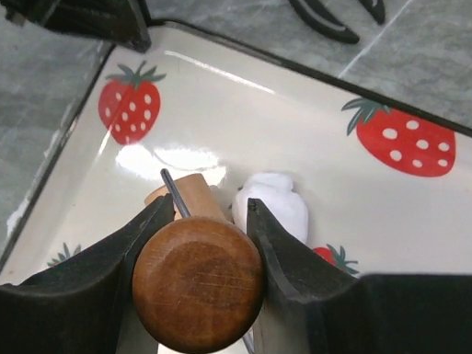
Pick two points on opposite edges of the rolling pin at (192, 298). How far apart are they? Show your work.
Real size ≈ 3.0 cm
Opposite edges: (169, 348), (228, 221)
Size in pixels = √((228 - 169)² + (348 - 221)²) = 140 px
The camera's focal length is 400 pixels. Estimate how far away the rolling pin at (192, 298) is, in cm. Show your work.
Depth = focal length · real size / size in pixels = 400 · 3.0 / 140 = 8.6 cm
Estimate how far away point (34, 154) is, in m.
0.305
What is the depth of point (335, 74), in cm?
29.1
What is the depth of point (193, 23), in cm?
31.1
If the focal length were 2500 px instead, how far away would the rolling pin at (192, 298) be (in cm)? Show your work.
Depth = focal length · real size / size in pixels = 2500 · 3.0 / 140 = 53.6 cm
